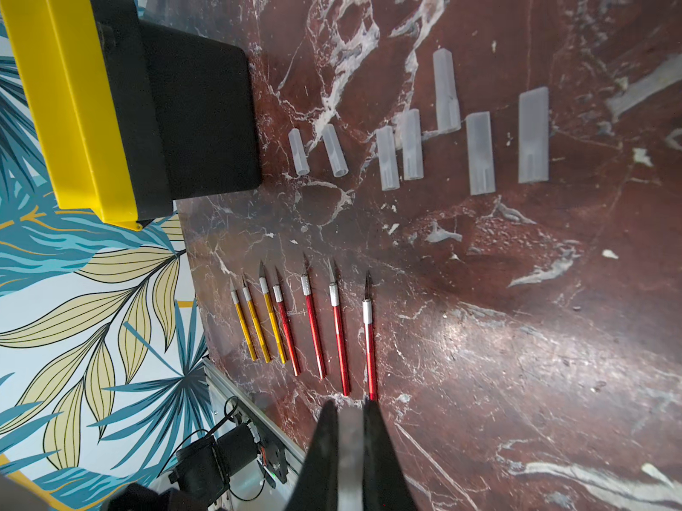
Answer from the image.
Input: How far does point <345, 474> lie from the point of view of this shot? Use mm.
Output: Around 82 mm.
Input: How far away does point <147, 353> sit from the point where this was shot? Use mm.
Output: Around 699 mm.
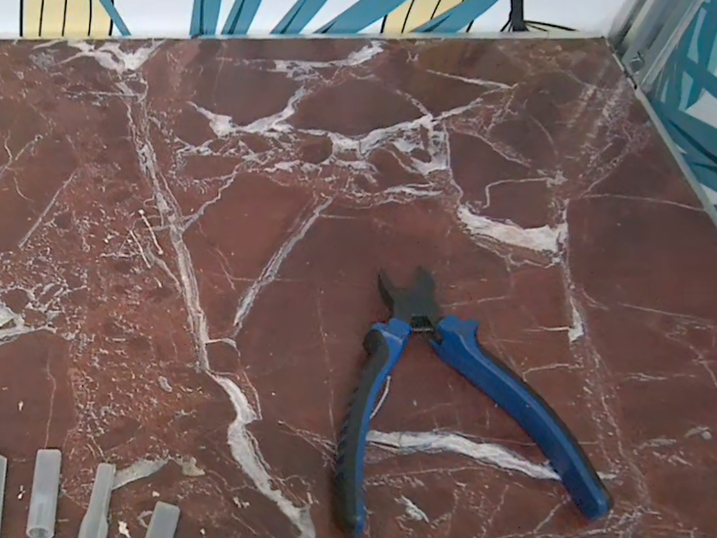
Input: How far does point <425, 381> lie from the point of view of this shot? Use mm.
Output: Around 367 mm.
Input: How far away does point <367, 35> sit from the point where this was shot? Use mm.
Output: Around 564 mm.
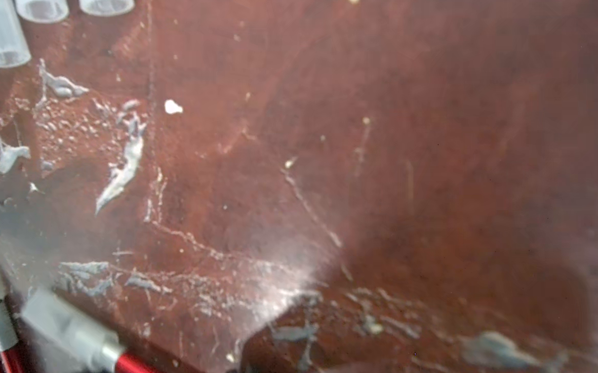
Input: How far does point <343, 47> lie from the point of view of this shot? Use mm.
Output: Around 70 mm.
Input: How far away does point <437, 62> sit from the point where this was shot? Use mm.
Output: Around 66 mm.
